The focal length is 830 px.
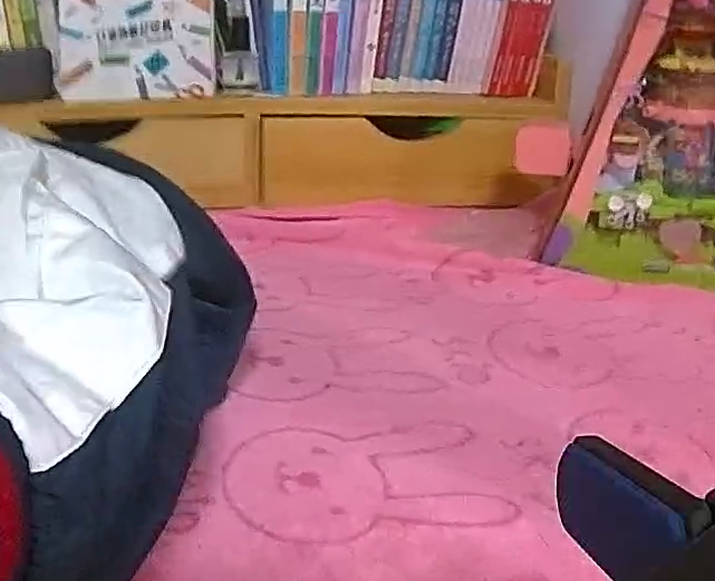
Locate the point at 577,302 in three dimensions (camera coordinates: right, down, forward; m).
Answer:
(0.125, 0.008, 0.464)

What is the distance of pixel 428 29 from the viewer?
0.635 metres

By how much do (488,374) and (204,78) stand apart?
323 mm

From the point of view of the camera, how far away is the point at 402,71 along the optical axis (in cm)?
64.0

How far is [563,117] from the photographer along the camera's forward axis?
625 millimetres

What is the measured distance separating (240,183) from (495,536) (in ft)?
1.293

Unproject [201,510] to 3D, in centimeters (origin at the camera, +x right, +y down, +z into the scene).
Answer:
(-5.2, 7.5, 27.2)

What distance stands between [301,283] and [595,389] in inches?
7.38

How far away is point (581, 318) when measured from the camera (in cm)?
44.3

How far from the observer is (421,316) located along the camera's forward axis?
44.3 cm

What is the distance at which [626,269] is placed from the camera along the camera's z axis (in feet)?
1.623

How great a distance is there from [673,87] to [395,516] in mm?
323

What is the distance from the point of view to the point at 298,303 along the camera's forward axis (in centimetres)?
45.6

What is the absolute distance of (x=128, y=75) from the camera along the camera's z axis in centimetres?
57.2

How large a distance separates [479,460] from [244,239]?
10.96 inches

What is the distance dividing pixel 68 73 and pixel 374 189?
24.1 centimetres

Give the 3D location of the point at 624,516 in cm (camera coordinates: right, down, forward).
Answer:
(3.8, 3.2, 11.0)

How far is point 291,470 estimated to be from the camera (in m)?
0.301
